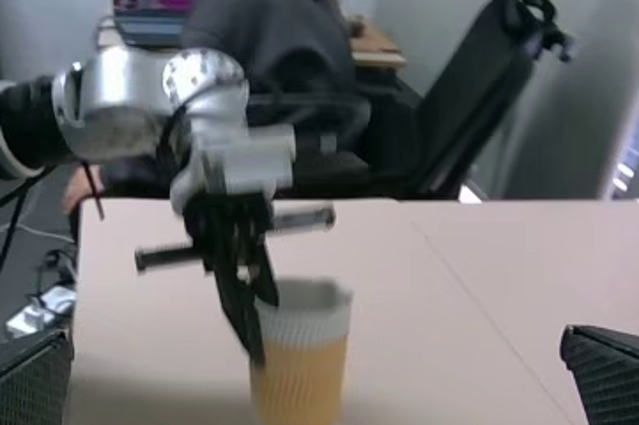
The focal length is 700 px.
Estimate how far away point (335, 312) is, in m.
0.417
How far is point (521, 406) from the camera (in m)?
0.537
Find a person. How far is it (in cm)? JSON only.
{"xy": [257, 6], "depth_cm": 122.1}
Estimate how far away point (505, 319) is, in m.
0.645
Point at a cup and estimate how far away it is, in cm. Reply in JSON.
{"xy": [300, 365], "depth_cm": 42.4}
